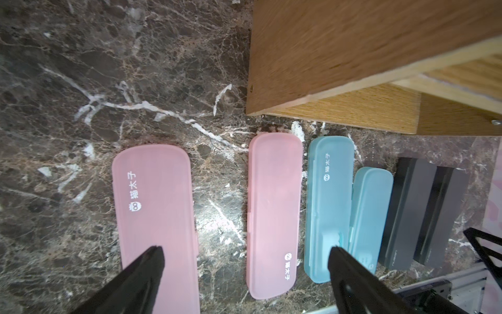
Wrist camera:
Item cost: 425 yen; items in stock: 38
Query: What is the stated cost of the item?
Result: 425 yen
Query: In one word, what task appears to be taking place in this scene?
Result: Sorting
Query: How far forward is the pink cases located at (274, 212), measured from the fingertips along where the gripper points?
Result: approximately 5 inches
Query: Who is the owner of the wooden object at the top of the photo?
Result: The photo does not show who owns the wooden object, so I cannot tell.
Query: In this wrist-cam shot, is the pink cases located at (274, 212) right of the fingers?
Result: yep
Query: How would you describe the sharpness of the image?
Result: The image is somewhat soft and lacks fine detail.
